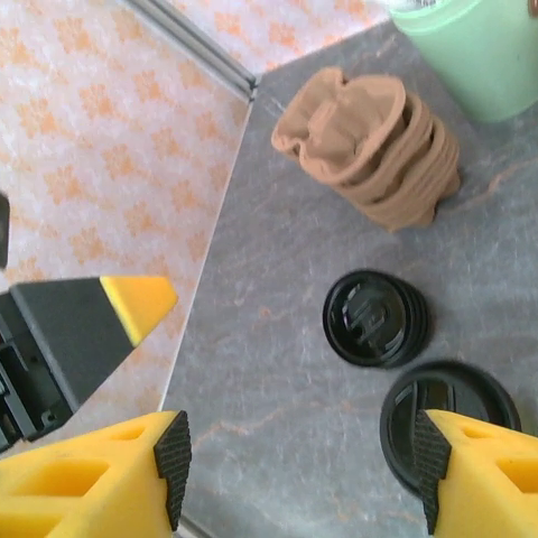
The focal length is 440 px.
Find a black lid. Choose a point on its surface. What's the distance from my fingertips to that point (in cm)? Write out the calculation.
Where the fingertips would meet: at (301, 430), depth: about 9.3 cm
Black lid: at (376, 316), depth: about 40.7 cm
Forward = object depth - fingertip depth = 40.7 - 9.3 = 31.4 cm
Right of the fingertips: about 7.1 cm
Down from the fingertips: about 1.2 cm
Total distance = sqrt(forward^2 + right^2 + down^2) = sqrt(31.4^2 + 7.1^2 + 1.2^2) = 32.2 cm
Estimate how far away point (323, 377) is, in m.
0.481
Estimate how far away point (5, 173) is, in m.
0.583
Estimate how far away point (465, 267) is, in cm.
41.3
